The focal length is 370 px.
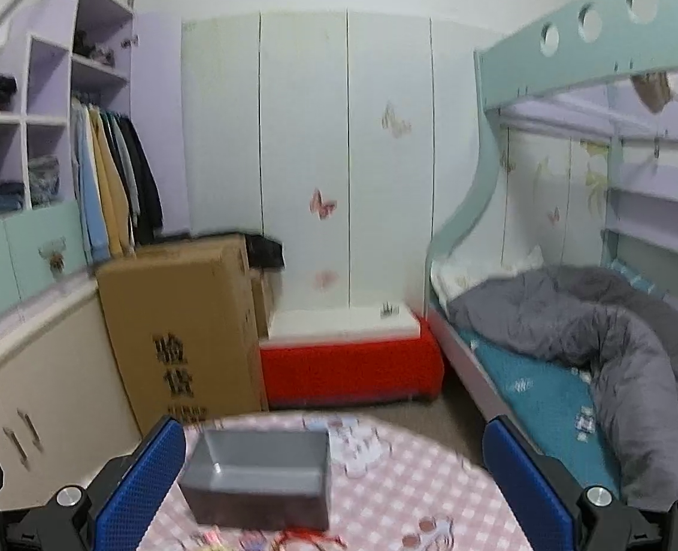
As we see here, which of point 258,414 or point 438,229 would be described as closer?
point 258,414

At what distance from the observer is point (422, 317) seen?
1.796 meters

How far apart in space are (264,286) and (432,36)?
140.2 centimetres

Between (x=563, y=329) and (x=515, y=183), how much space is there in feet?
2.924

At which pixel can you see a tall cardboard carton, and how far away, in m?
(182, 333), 1.012 m

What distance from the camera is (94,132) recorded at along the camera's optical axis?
1021mm

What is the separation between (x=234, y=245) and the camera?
3.719ft

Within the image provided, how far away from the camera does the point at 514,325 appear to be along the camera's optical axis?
121.2cm

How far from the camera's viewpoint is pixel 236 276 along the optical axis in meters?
1.098

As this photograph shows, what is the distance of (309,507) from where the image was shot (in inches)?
11.20

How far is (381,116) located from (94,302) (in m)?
1.362

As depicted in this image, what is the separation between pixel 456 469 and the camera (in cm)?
37.2

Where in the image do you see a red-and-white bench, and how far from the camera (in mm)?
(347, 354), 1451 mm

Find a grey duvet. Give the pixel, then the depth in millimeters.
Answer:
(635, 345), 730 millimeters

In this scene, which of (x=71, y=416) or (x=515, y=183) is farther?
(x=515, y=183)

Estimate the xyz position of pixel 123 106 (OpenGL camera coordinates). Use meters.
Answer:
(-0.952, 0.792, -1.333)

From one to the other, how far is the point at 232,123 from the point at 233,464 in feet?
4.882

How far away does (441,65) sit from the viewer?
1.489 metres

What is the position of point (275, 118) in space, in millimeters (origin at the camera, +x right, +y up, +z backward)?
(-274, 700, -1521)

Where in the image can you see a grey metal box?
(259, 487)

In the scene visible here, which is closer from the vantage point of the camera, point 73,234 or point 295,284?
point 73,234
